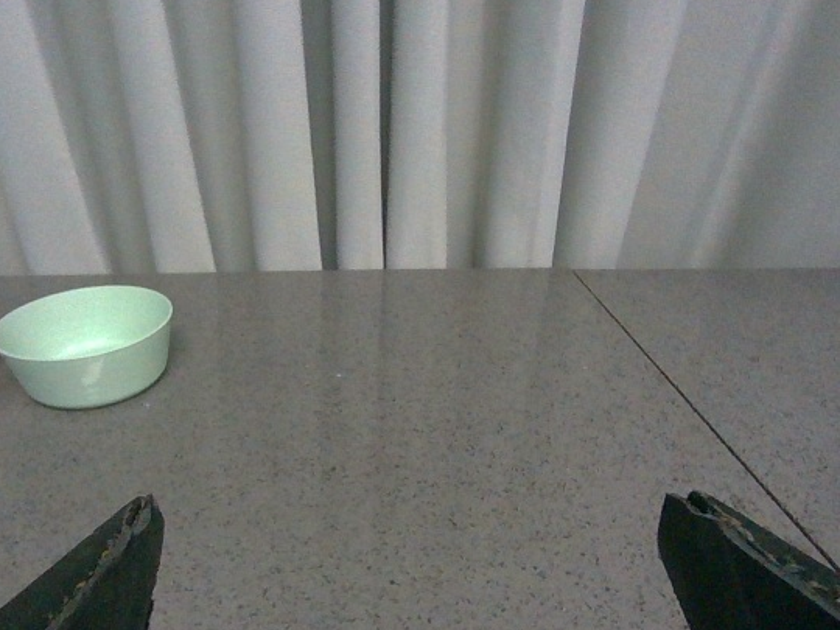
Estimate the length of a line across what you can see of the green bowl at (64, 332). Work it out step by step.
Real size ≈ 10.0 cm
Edges: (8, 362), (168, 333)
Apparent size = √((168 − 8)² + (362 − 333)²) = 163 px
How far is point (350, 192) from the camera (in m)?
0.602
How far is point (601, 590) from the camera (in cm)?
27.6
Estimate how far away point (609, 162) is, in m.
0.599
